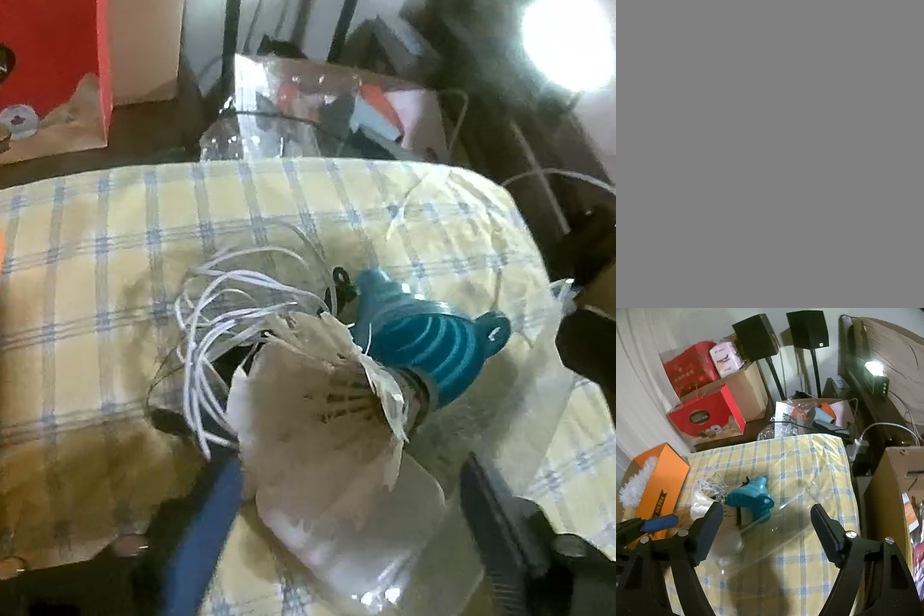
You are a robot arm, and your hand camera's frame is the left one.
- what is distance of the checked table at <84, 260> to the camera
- Roughly 21.9 centimeters.
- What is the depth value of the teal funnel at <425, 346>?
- Roughly 17.0 centimeters.
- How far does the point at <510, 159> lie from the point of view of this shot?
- Roughly 50.0 centimeters.
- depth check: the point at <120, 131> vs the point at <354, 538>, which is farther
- The point at <120, 131>.
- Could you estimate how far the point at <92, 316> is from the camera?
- Roughly 20.3 centimeters.
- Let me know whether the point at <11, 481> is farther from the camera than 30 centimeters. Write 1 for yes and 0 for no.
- 0
